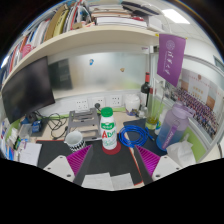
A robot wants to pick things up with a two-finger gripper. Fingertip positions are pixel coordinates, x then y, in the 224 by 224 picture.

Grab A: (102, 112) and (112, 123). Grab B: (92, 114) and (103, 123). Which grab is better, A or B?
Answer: A

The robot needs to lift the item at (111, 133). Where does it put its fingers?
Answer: [[98, 117], [116, 118]]

